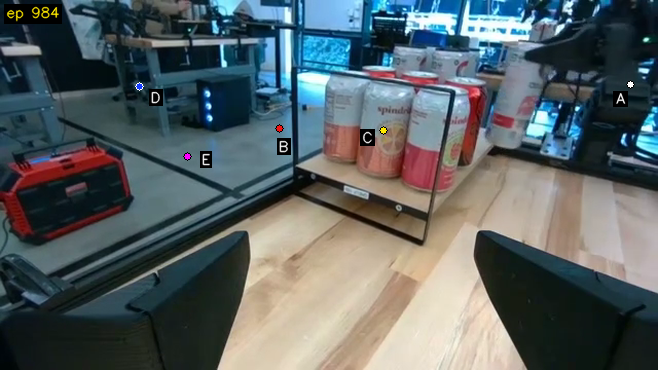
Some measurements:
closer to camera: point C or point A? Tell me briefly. Out of point C and point A, closest to the camera is point C.
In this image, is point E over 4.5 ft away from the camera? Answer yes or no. Yes.
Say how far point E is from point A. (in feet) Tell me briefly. The distance of point E from point A is about 8.4 ft.
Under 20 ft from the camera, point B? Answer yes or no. Yes.
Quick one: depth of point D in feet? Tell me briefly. Seen from the camera, point D lies at a depth of 10.3 ft.
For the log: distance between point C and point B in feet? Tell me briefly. Measured point to point, point C and point B are 9.7 ft apart.
